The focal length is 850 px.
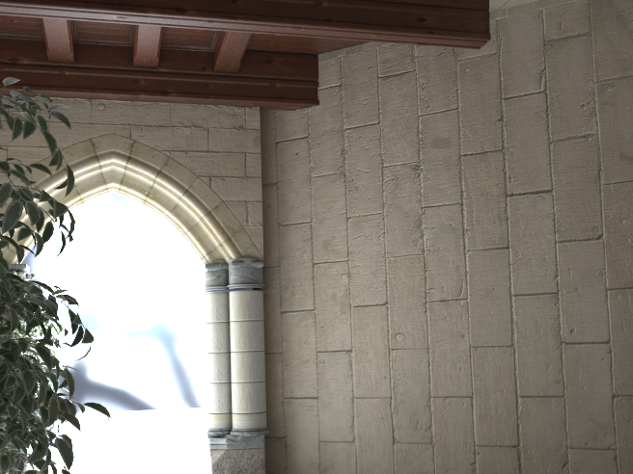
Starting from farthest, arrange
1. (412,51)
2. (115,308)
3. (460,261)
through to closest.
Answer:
(115,308)
(412,51)
(460,261)

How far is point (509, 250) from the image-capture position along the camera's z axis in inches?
227

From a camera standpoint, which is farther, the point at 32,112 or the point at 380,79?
the point at 380,79

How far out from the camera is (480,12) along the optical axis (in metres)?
5.46

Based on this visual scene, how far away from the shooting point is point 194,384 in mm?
8123

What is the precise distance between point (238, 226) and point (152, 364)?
7.21 feet

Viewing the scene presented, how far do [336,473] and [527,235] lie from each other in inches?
88.5

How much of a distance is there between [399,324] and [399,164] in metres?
1.17

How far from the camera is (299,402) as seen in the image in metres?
6.50

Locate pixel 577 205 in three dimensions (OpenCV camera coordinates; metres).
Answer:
(1.70, -0.20, 5.57)

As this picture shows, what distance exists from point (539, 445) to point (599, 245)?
137 cm

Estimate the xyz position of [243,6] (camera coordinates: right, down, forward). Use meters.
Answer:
(-0.42, -1.33, 5.12)

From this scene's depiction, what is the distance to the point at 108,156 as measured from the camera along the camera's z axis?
6.41 m

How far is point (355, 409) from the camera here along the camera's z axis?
246 inches

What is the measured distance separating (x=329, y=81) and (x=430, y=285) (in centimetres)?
181

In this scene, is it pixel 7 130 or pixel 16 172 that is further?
pixel 7 130

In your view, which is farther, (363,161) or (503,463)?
(363,161)

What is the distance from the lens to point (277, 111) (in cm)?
691

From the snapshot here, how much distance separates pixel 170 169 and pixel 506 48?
257 centimetres

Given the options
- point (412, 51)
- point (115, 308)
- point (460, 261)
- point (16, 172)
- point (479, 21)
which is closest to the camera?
point (16, 172)

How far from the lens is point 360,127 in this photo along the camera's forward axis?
6.50 metres

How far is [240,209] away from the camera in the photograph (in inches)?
259

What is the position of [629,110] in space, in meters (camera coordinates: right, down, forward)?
(1.99, -0.80, 5.47)
